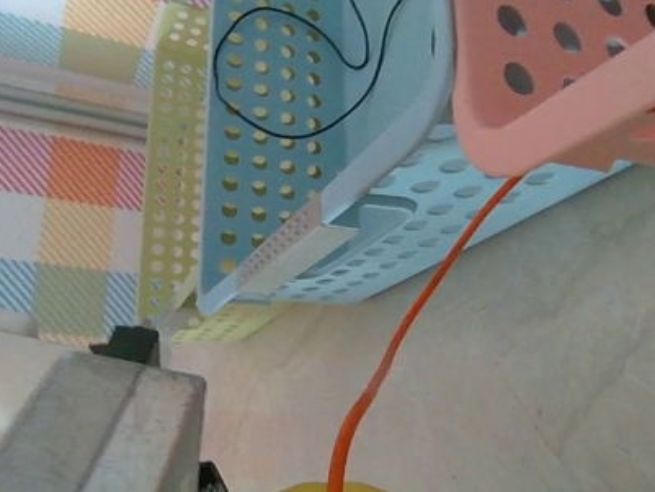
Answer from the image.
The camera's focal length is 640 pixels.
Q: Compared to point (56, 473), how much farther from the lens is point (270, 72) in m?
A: about 0.285 m
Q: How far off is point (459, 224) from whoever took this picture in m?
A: about 0.225 m
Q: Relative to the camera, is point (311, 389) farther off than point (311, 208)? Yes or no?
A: yes
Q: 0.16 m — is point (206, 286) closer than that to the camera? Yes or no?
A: no
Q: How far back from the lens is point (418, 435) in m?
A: about 0.275 m
